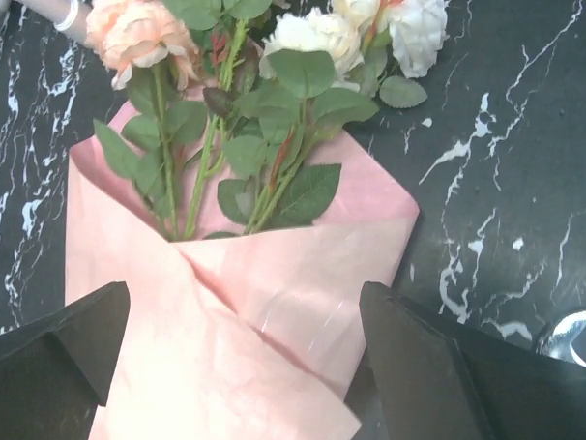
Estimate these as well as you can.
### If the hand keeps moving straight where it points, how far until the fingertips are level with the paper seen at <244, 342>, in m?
That'd be 0.039 metres.

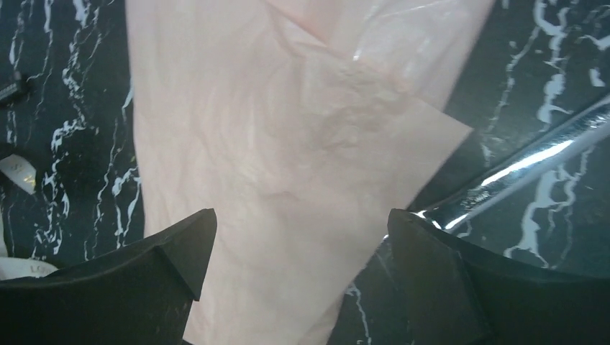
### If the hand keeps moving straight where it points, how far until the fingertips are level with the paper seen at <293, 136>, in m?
That'd be 0.073 metres.

